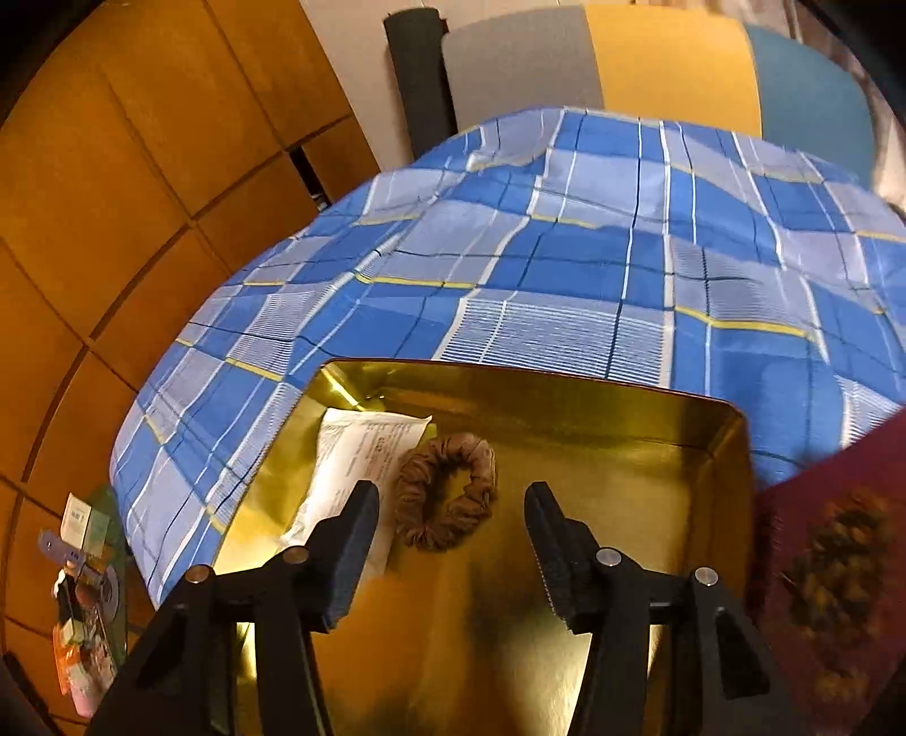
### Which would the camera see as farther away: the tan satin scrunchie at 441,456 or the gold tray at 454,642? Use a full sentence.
Of the tan satin scrunchie at 441,456 and the gold tray at 454,642, the more distant from the viewpoint is the tan satin scrunchie.

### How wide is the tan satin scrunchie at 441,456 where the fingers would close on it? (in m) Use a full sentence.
In reality, the tan satin scrunchie at 441,456 is 0.056 m wide.

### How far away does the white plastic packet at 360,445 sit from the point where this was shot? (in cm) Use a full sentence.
From the lens, the white plastic packet at 360,445 is about 21.8 cm away.

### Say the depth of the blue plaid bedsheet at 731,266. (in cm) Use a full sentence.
The distance between the lens and the blue plaid bedsheet at 731,266 is 22.6 cm.

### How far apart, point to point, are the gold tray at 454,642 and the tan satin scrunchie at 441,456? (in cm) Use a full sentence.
The estimated distance from the tan satin scrunchie at 441,456 to the gold tray at 454,642 is 11.2 cm.

